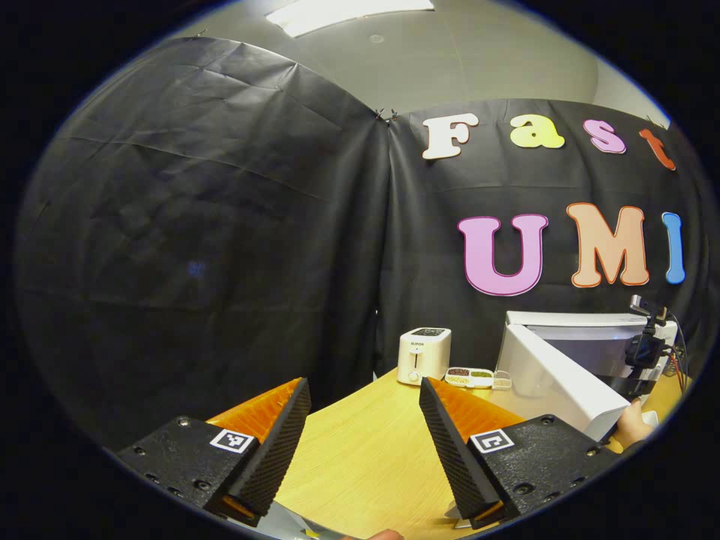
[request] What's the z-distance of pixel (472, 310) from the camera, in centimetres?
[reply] 73.1 cm.
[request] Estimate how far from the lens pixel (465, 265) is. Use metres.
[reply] 0.756 m.
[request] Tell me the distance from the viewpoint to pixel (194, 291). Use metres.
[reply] 0.403 m.
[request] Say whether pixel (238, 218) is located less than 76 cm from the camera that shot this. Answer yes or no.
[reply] Yes.
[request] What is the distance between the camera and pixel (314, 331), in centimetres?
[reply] 63.5 cm.
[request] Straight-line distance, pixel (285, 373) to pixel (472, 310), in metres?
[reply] 0.619 m.
